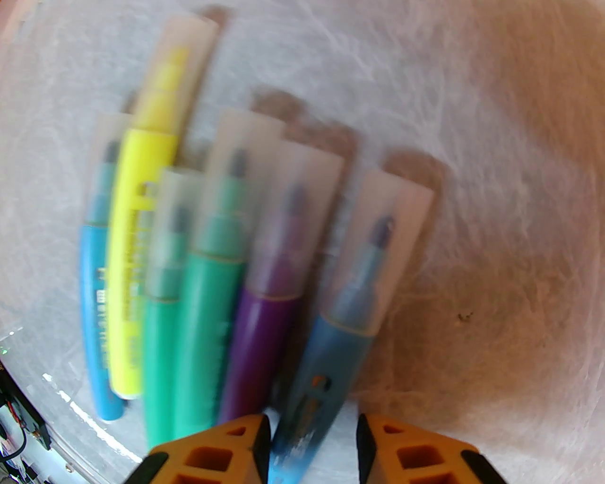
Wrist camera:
(1) Checking: how far is the dark-blue pen @ 325,359 from my camera right now (m)? Just the number.
Solution: 0.075
(2) Depth difference? the spot at pixel 270,395 vs. the frosted cap @ 378,251. Give it in m. Just the number.
Solution: 0.029
(3) What's the camera's distance to the spot at pixel 393,360 (m)? Just the number.
Solution: 0.086
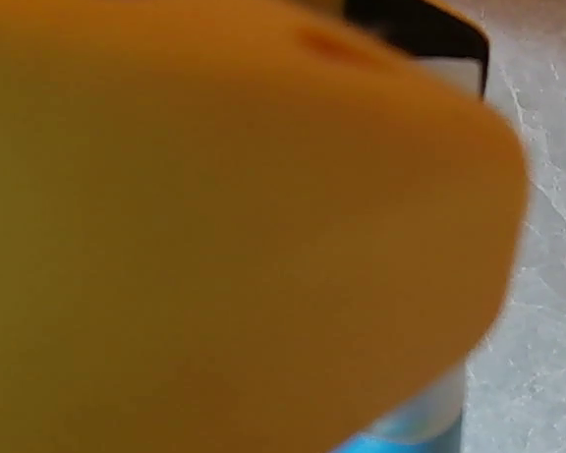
(4) Checking: how far is the spot at pixel 500,337 from my camera right now (m)? Just the number.
Solution: 0.197
(5) What's the camera's distance to the spot at pixel 561,58 (m)? Just the number.
Solution: 0.207
